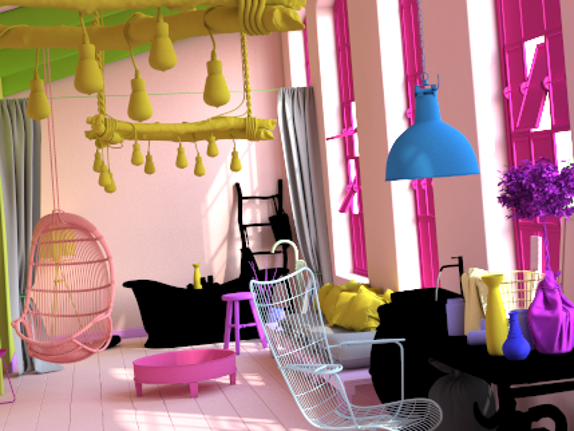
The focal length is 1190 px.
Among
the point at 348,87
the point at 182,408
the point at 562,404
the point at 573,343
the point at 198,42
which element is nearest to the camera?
the point at 573,343

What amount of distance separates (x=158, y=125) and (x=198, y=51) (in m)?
5.02

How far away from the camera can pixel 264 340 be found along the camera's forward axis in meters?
12.5

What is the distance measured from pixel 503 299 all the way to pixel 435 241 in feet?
10.7

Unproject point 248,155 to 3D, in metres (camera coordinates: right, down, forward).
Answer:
(-0.47, -0.73, 14.56)

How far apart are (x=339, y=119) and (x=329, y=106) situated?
0.17 metres

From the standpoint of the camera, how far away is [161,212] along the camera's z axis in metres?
14.4

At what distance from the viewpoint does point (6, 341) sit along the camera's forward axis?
483 inches

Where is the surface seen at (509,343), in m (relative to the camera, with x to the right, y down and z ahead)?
(1.04, 0.60, 5.57)

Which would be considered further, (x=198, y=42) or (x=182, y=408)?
(x=198, y=42)

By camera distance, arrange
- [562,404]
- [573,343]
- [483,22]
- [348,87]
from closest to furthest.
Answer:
[573,343]
[562,404]
[483,22]
[348,87]

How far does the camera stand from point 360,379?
8406 mm

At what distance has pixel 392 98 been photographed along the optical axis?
32.4 ft

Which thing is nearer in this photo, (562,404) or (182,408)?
(562,404)

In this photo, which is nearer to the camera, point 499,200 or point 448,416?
point 499,200

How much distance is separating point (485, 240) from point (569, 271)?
153 cm

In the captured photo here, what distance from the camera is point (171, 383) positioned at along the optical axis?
9939 mm

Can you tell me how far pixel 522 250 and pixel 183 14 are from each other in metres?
3.70

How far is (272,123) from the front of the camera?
9908mm

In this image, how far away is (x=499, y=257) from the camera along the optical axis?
7.62m

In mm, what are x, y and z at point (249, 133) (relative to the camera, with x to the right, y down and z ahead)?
(-308, -684, 9838)

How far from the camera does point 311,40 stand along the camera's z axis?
12725 mm

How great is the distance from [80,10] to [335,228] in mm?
8490
